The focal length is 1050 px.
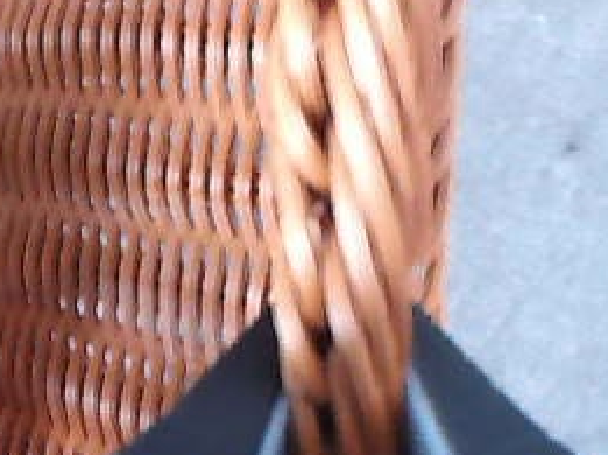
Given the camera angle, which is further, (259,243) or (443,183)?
(259,243)

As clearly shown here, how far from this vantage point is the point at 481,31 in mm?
306

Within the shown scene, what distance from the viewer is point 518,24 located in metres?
0.302

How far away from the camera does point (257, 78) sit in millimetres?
178

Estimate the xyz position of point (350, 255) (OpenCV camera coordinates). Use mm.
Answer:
(5, 3, 103)

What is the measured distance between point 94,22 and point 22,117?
0.028m

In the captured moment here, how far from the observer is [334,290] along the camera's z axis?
10.3 centimetres

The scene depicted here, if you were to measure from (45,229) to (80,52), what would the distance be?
3.6 cm

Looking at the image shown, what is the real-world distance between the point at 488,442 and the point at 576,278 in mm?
212

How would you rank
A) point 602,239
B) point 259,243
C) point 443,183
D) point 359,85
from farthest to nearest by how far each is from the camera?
1. point 602,239
2. point 259,243
3. point 443,183
4. point 359,85

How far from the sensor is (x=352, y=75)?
0.104 metres

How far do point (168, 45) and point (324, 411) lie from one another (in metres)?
0.099

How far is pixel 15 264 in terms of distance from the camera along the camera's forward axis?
217mm

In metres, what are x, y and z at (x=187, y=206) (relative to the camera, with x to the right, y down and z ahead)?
(-0.020, -0.004, 0.186)

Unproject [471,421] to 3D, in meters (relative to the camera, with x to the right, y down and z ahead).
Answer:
(0.015, 0.018, 0.098)

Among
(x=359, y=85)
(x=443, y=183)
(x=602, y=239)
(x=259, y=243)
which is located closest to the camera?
(x=359, y=85)

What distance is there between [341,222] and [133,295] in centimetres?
9.5

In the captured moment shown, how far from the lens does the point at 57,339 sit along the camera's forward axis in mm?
206

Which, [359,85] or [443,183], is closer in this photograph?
[359,85]

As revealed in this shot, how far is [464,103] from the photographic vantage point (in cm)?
30.8

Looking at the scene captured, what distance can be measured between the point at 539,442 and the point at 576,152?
21.4 centimetres

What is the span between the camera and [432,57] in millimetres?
118
